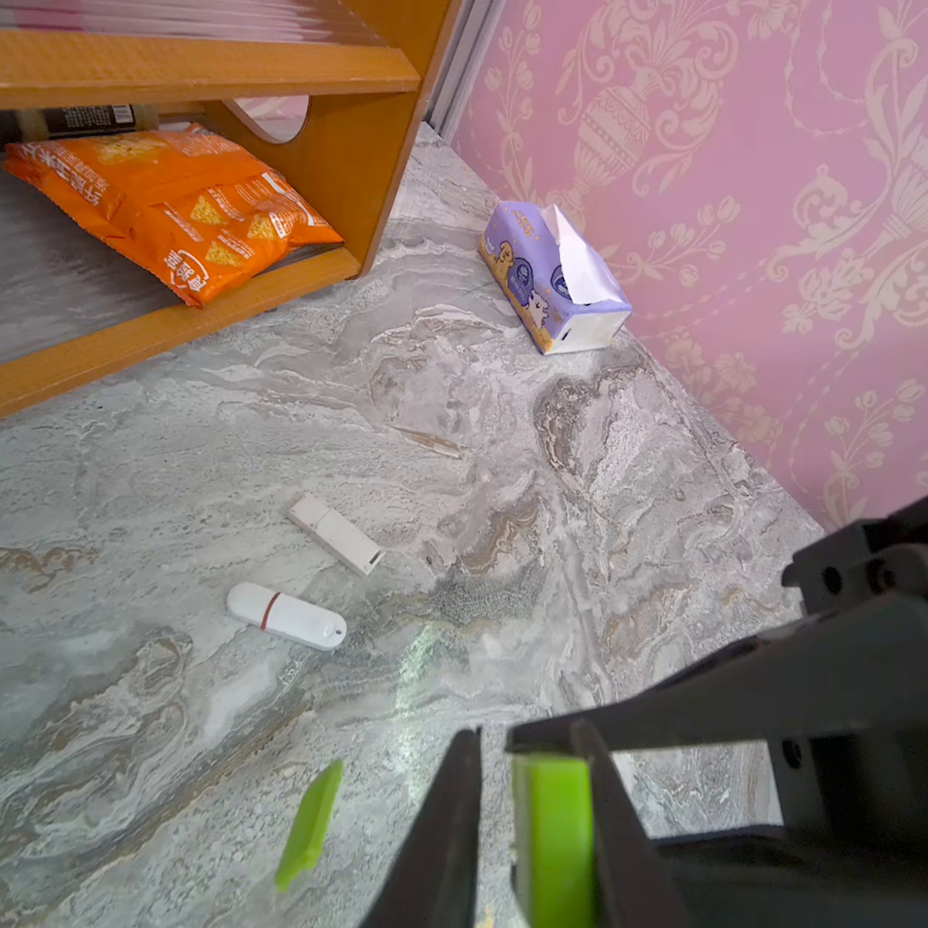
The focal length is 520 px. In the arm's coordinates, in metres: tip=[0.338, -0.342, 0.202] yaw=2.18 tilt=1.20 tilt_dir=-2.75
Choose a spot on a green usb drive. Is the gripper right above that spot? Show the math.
Green usb drive: pixel (551, 834)
Spot straight below the gripper: (320, 831)
Gap right in the picture ~ -0.009 m, ignoring height (the point only appears right of the landing spot because of the viewpoint)
Gap up in the picture ~ -0.013 m
Picture right, in the arm's axes = (cos(yaw), sin(yaw)) = (cos(2.18), sin(2.18)) = (-0.572, 0.820)
Picture up, in the arm's axes = (-sin(yaw), cos(yaw)) = (-0.820, -0.572)
Move = gap right * picture right + gap up * picture up = -0.009 * (-0.572, 0.820) + (-0.013) * (-0.820, -0.572) = (0.016, 0.000) m
New position = tip + move = (0.338, -0.342) + (0.016, 0.000) = (0.354, -0.342) m
Distance to move = sqrt(0.016**2 + 0.000**2) = 0.016 m
Lined up (within 0.02 m)? 0.016 < 0.02, so yes
